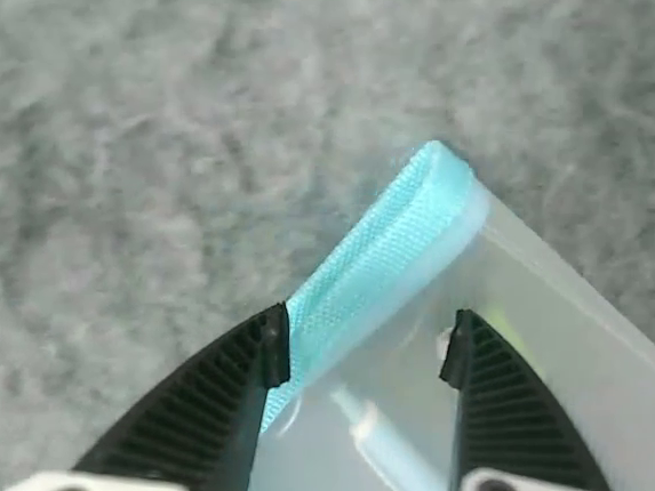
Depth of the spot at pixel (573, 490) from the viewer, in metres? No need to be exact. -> Estimated at 0.07m.
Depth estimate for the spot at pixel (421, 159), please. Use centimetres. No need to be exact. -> 13cm, roughly.
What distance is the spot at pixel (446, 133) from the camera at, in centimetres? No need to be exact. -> Looks like 14cm.
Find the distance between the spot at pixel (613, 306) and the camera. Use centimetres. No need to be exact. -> That's 16cm.
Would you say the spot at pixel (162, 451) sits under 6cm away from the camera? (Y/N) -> N.
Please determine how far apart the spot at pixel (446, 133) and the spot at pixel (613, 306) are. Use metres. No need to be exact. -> Straight line: 0.08m.
